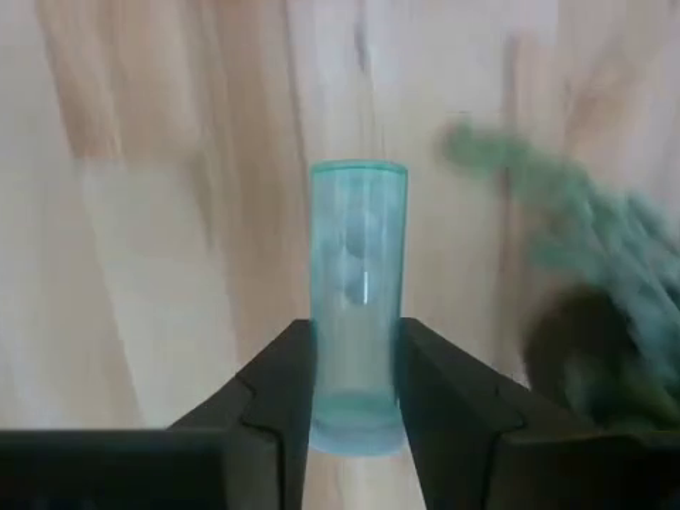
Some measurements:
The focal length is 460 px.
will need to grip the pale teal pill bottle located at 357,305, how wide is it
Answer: approximately 1.9 centimeters
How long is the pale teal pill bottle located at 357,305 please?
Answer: approximately 6.3 centimeters
